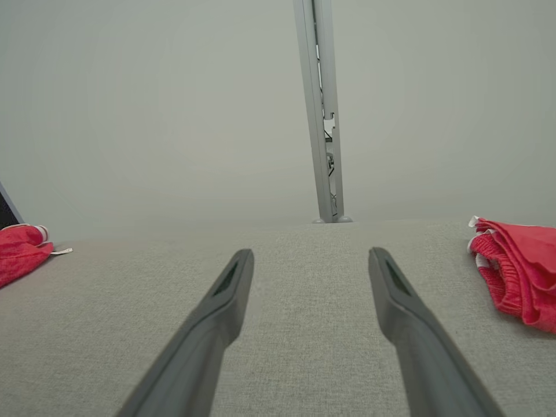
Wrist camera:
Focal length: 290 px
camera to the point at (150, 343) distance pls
26.6 centimetres
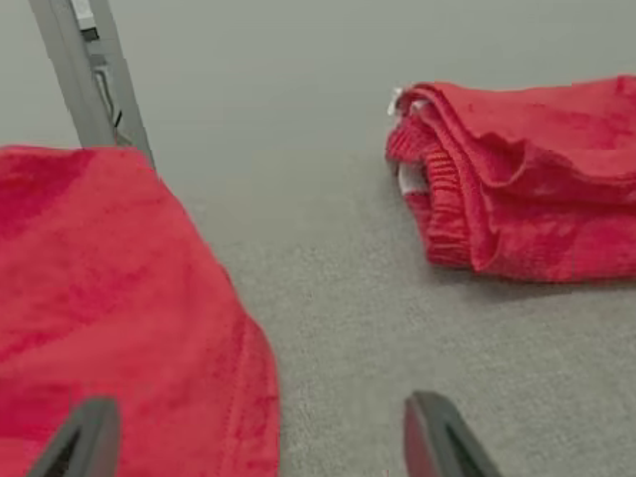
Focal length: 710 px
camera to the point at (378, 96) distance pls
76.8 centimetres
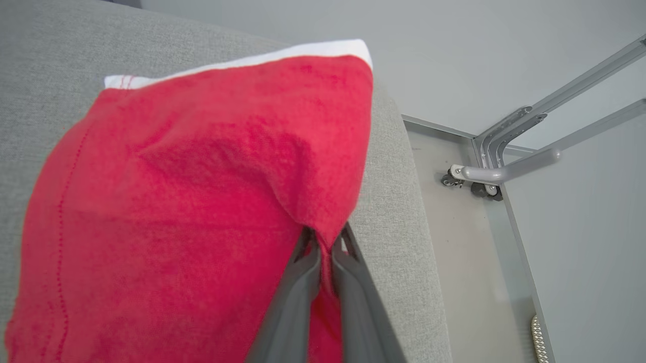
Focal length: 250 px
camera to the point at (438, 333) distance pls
21.5 centimetres
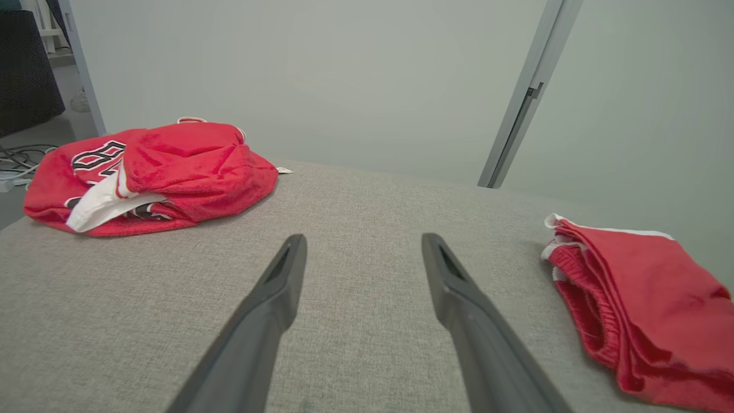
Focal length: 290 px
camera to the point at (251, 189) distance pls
29.3 centimetres
